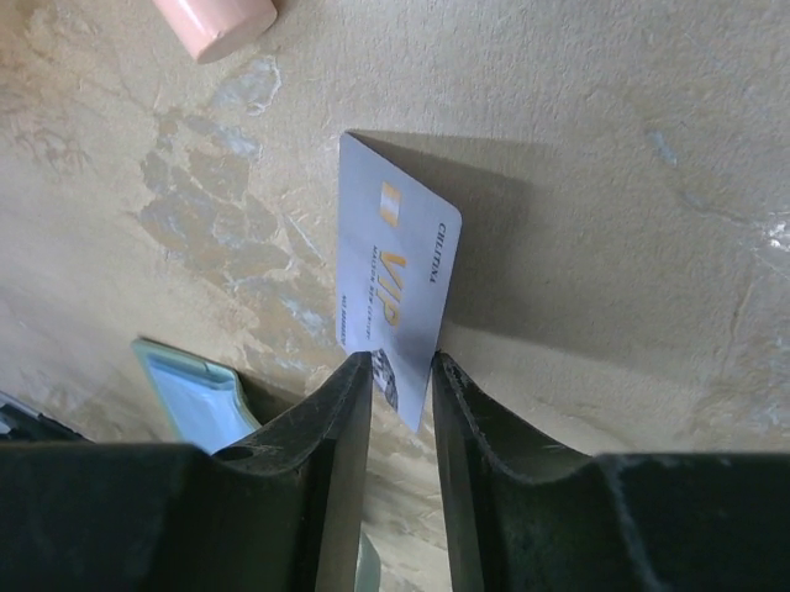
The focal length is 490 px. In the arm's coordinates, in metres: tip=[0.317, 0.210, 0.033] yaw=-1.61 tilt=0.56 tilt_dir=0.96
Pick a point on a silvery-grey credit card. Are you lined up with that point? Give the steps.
Silvery-grey credit card: at (395, 296)
Where the gripper would land: (409, 350)
Error right in the picture ≈ -0.006 m
Error up in the picture ≈ 0.018 m
Picture right, in the arm's axes = (cos(yaw), sin(yaw)) = (cos(-1.61), sin(-1.61)) = (-0.039, -0.999)
Picture up, in the arm's axes = (-sin(yaw), cos(yaw)) = (0.999, -0.039)
Move = error right × picture right + error up × picture up = -0.006 × (-0.039, -0.999) + 0.018 × (0.999, -0.039) = (0.018, 0.005) m
Goal = tip + move = (0.317, 0.210) + (0.018, 0.005) = (0.335, 0.215) m
Length of the move = √(0.018² + 0.005²) = 0.019 m
Lined up (within 0.02 m)? 0.019 < 0.02, so yes
